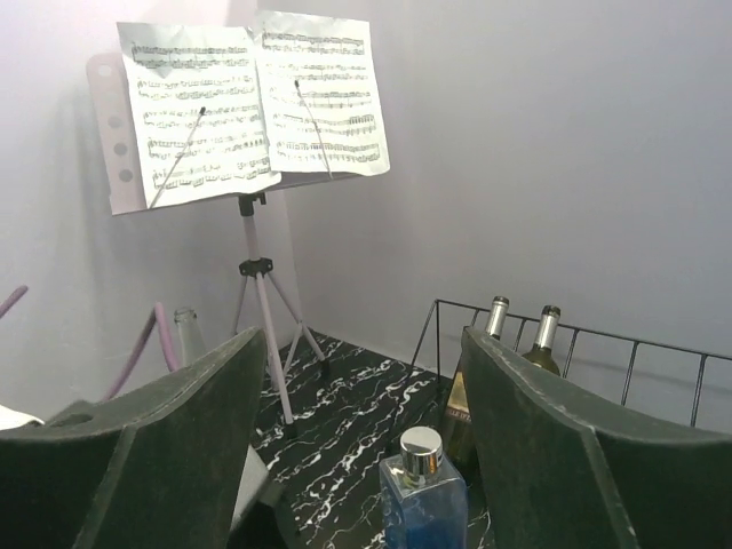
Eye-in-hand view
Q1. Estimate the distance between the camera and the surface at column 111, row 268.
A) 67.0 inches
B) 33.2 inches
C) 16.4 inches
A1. B

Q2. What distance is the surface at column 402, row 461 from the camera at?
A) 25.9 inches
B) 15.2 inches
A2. B

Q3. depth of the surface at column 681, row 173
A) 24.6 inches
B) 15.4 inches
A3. A

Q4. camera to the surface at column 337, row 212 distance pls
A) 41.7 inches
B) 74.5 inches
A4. A

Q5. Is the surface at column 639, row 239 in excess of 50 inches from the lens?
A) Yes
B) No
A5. B

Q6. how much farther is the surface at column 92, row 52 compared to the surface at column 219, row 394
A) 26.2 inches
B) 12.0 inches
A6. A

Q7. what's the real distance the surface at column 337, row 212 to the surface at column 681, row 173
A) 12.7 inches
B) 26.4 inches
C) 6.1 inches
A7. B

